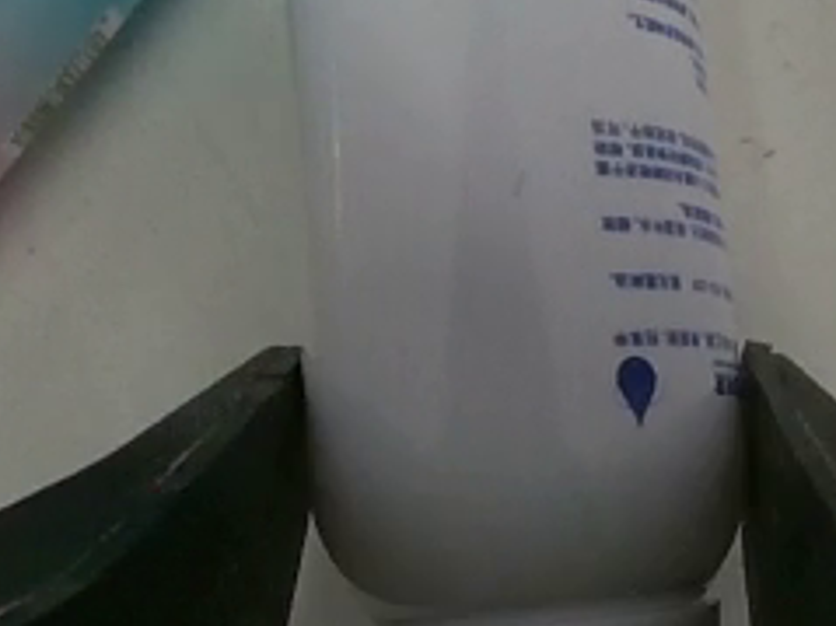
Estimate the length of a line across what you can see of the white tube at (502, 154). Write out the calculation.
Actual size ≈ 4.0 cm
Edge pixels: (305, 165), (710, 144)
Apparent size = √((710 - 305)² + (165 - 144)²) = 406 px
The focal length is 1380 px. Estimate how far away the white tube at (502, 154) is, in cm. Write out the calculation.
Depth = focal length · actual size / apparent size = 1380 · 4.0 / 406 = 13.6 cm
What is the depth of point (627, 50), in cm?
13.0
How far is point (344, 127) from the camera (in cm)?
13.3
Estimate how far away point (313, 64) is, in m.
0.138
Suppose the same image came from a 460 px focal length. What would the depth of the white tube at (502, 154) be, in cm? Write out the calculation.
Depth = focal length · actual size / apparent size = 460 · 4.0 / 406 = 4.5 cm
